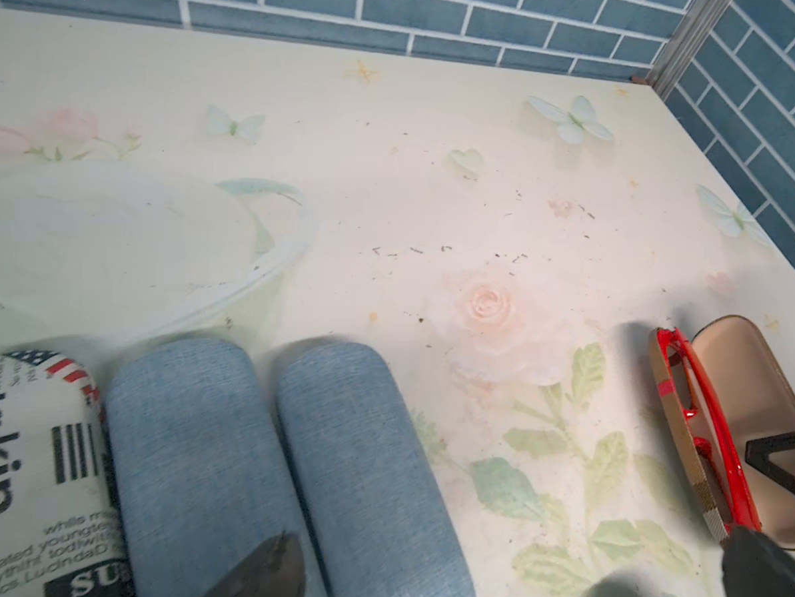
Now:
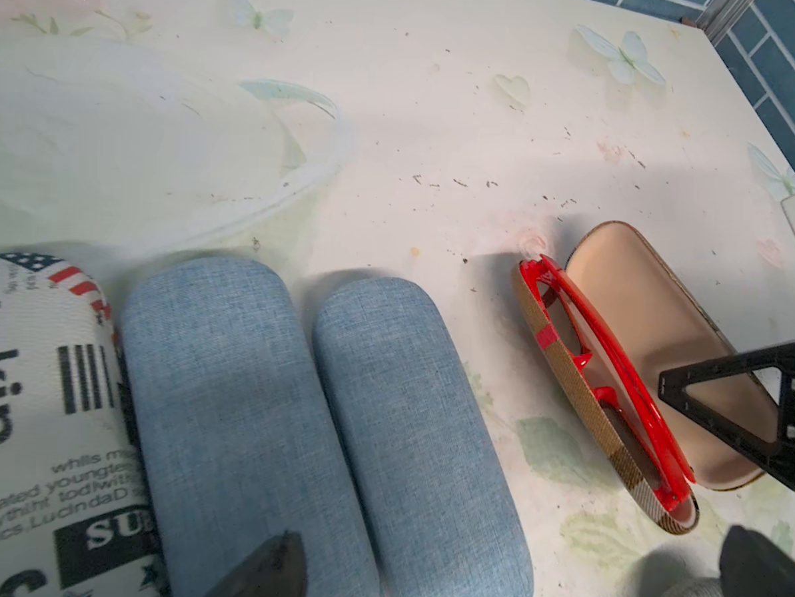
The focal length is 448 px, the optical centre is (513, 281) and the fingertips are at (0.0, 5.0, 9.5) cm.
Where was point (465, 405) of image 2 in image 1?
[410, 451]
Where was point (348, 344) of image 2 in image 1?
[303, 405]
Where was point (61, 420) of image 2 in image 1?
[53, 489]
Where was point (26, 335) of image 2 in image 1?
[26, 420]
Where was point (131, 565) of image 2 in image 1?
out of view
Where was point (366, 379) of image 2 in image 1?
[319, 434]
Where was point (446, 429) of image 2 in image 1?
[391, 474]
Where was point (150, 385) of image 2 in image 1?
[129, 454]
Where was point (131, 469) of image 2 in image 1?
[111, 527]
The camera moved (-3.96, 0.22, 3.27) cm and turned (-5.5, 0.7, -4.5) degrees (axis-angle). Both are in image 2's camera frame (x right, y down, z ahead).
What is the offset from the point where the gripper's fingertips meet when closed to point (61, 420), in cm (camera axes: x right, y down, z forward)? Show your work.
In image 1: (53, 489)
Lens distortion: small
Without the rotation = (53, 489) rotated by (5.5, -0.7, 4.5) degrees = (45, 406)
Parallax in x = 45 - 61 = -16 px
Pixels from centre = 45 - 513 = -468 px
Depth = (focal length * move right - pixels from centre * move ahead) / parallax = (448 * (-3.96) - (-468) * 3.27) / (-16) = (-1774.08 - (-1530.36)) / (-16) = -243.72 / (-16) = 15.2 cm
Right of the camera ≈ -15.4 cm
Down from the camera ≈ 4.4 cm
Offset = (right, down, depth) - fingertips = (-15.4, 4.4, 15.2) - (0.0, 5.0, 9.5) = (-15.4, -0.6, 5.7) cm
Would the fingertips close on that exact spot? no
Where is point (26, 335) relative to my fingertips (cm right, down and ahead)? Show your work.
In image 1: (26, 420)
Lens distortion: small
Without the rotation = (26, 420) rotated by (5.5, -0.7, 4.5) degrees = (17, 338)
Parallax in x = 17 - 26 = -9 px, too small to triangulate
Estimated depth ≈ 15.3 cm
Right of the camera = (x - centre x) * depth / focal length = (26 - 513) * 15.3 / 448 = -16.6 cm
Down from the camera = (y - centre y) * depth / focal length = (335 - 281) * 15.3 / 448 = 1.8 cm
Offset = (right, down, depth) - fingertips = (-16.6, 1.8, 15.3) - (0.0, 5.0, 9.5) = (-16.6, -3.2, 5.8) cm
Would the fingertips close on that exact spot? no
